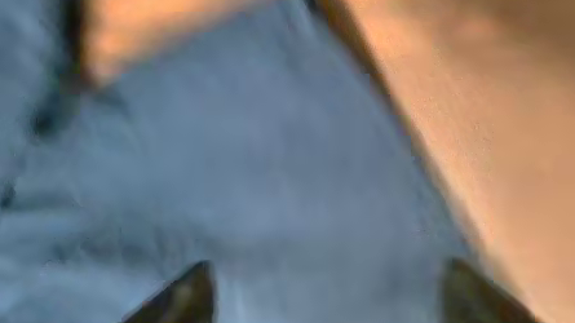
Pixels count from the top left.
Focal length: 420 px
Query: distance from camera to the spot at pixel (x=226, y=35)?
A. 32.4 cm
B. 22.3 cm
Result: B
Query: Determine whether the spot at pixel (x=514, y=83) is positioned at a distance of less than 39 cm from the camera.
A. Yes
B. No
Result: A
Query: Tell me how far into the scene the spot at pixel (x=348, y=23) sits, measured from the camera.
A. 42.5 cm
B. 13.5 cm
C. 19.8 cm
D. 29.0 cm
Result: C
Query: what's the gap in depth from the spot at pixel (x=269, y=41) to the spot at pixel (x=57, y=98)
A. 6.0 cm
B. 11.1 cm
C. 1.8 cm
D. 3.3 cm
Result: A
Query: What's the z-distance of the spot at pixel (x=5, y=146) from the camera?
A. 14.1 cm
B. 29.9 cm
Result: B
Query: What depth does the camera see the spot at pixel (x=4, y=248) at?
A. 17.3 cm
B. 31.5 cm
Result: B
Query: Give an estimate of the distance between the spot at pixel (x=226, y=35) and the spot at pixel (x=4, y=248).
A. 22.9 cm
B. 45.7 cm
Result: A
